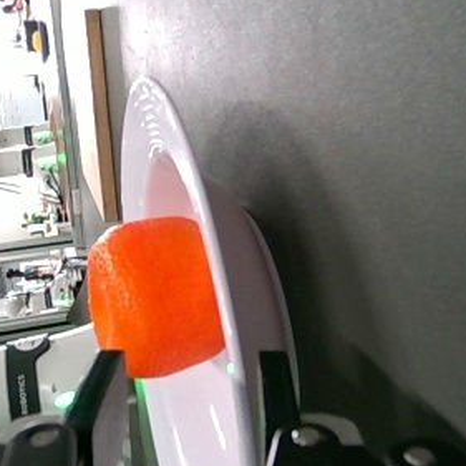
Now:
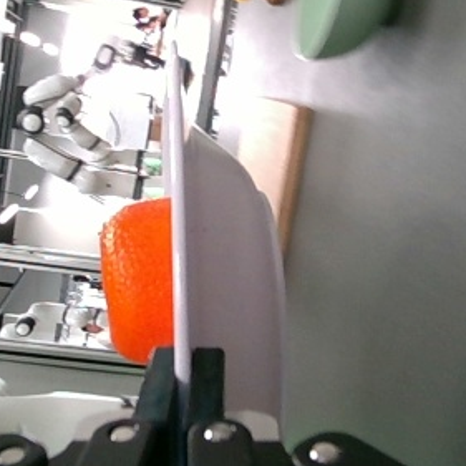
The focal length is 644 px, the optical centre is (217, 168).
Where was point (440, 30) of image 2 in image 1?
out of view
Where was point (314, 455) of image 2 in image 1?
on the gripper
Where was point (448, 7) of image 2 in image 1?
out of view
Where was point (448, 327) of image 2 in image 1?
hidden
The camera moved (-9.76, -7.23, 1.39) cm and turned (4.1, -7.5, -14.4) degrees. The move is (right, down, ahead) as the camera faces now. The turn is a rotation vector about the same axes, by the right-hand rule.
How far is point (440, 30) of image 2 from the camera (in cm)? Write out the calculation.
In image 1: out of view, so can't triangulate
Estimated depth ~ 41.7 cm
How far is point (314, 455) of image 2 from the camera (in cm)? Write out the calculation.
In image 1: it moves with the camera, so can't triangulate
Estimated depth ~ 11.0 cm
